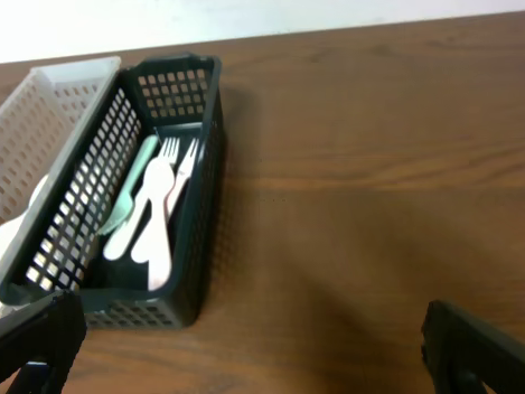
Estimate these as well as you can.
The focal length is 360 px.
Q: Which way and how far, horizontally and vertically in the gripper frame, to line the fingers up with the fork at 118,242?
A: Left: 130 mm, down: 119 mm.
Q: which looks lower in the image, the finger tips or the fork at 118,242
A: The finger tips.
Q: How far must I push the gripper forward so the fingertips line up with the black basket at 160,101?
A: 372 mm.
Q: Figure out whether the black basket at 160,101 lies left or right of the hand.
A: Left.
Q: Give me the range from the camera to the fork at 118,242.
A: 350 mm.
